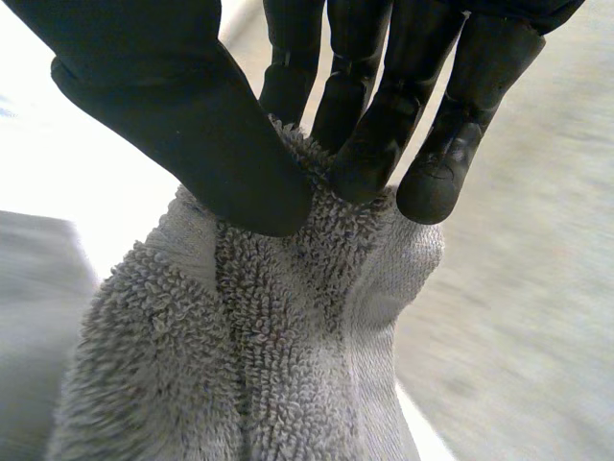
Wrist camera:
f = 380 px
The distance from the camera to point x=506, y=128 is 53.4 cm.
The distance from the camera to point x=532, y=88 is 52.3 cm.
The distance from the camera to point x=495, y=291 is 51.7 cm.
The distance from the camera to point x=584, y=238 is 47.8 cm.
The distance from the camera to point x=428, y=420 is 53.4 cm.
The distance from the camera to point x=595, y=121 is 48.7 cm.
